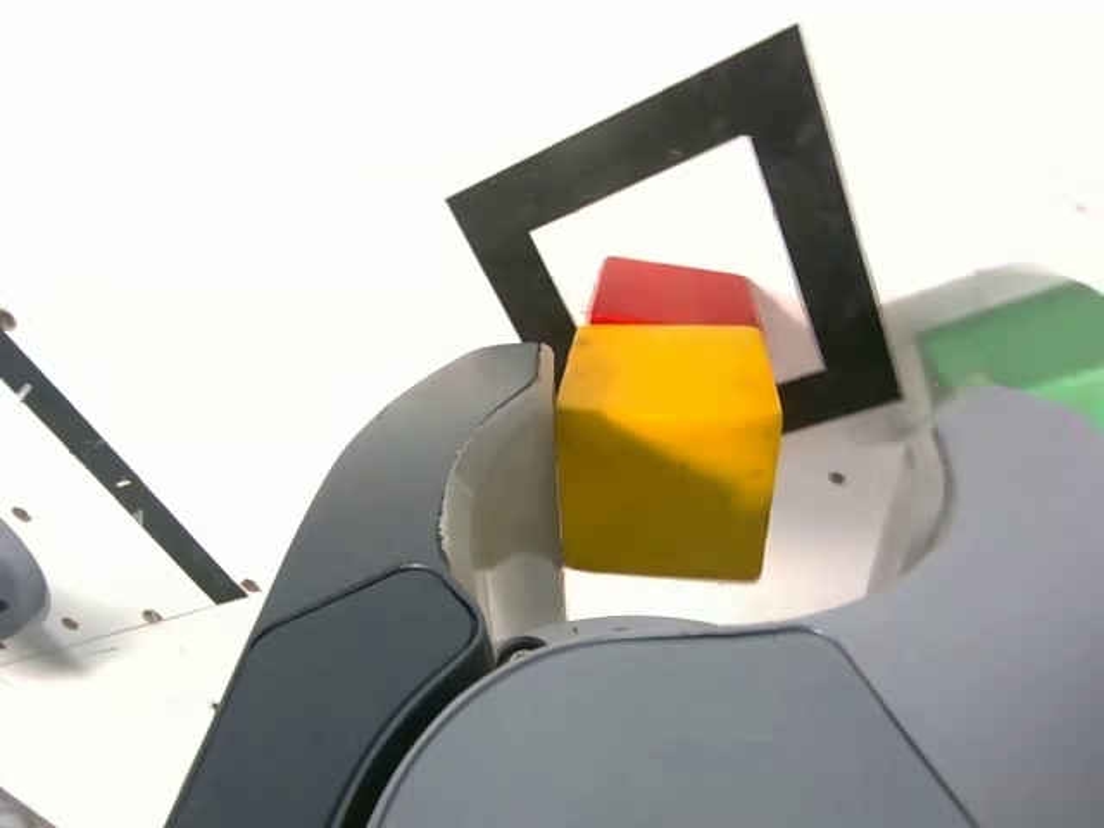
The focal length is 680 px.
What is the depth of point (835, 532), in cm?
22.3
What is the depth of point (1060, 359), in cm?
14.9
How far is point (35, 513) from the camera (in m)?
0.284
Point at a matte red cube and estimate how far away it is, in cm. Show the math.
Position in the image: (633, 292)
Edge pixels: (596, 290), (751, 295)
Size in pixels = sqrt((751 - 596)**2 + (295 - 290)**2) = 155 px
True size ~ 4.1 cm
Distance = focal length * true size / size in pixels = 680 * 4.1 / 155 = 18.0 cm
